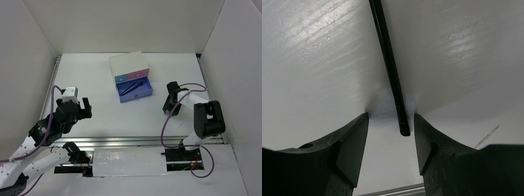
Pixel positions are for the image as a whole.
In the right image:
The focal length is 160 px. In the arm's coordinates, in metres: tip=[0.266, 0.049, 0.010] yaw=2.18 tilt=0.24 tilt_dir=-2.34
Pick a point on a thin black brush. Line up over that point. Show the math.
Thin black brush: pixel (390, 69)
Going straight down, the gripper lands at: (390, 115)
Error right in the image ≈ 0.001 m
Error up in the image ≈ 0.049 m
Image right, in the arm's axes = (cos(yaw), sin(yaw)) = (cos(2.18), sin(2.18)) = (-0.572, 0.820)
Image up, in the arm's axes = (-sin(yaw), cos(yaw)) = (-0.820, -0.572)
Move = error right × image right + error up × image up = 0.001 × (-0.572, 0.820) + 0.049 × (-0.820, -0.572) = (-0.041, -0.027) m
Goal = tip + move = (0.266, 0.049) + (-0.041, -0.027) = (0.225, 0.022) m
Distance to move = √((-0.041)² + (-0.027)²) = 0.049 m
Lined up before the move (within 0.02 m)? 0.049 ≥ 0.02, so no
